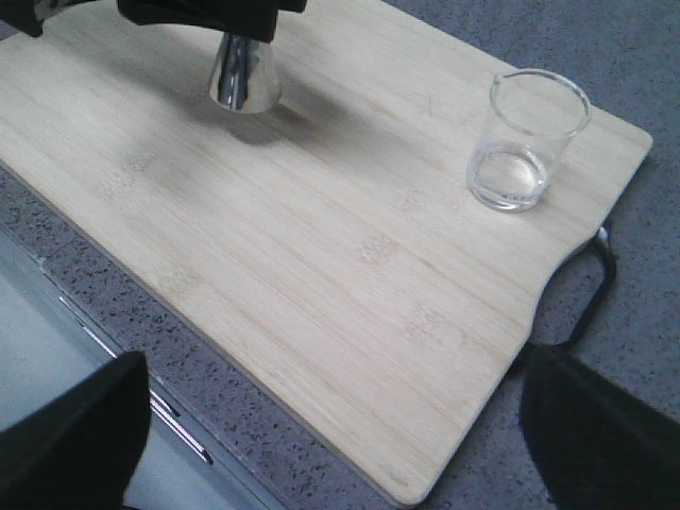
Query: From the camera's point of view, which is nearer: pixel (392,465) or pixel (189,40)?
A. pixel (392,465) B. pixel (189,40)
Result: A
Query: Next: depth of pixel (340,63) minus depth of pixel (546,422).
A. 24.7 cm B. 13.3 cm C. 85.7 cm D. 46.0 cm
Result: A
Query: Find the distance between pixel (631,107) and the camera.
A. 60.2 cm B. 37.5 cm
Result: B
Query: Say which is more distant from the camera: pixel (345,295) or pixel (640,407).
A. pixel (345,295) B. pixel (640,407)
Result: A
